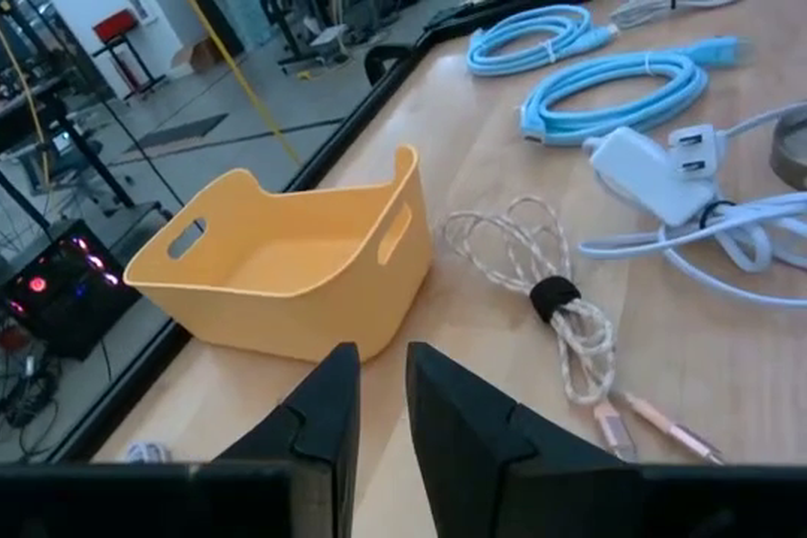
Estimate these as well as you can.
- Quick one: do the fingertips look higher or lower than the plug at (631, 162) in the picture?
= lower
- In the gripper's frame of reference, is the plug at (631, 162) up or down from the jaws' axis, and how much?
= up 0.023m
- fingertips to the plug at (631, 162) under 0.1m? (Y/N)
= N
